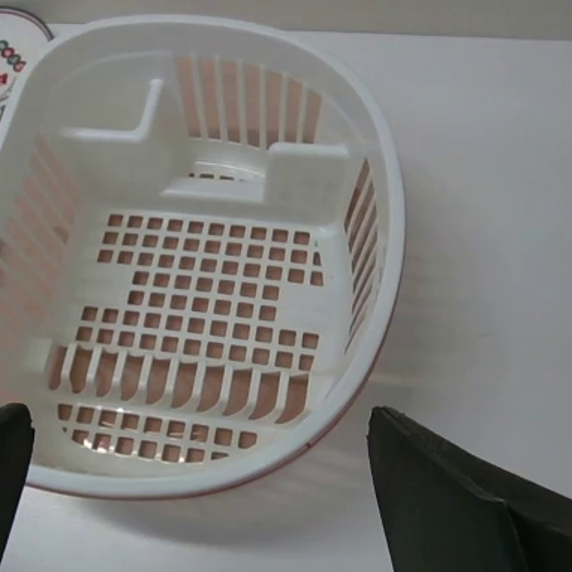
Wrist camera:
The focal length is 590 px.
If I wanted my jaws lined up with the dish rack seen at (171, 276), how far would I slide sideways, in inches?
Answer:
1.8 in to the left
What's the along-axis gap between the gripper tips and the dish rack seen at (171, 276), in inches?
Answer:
about 13.7 in
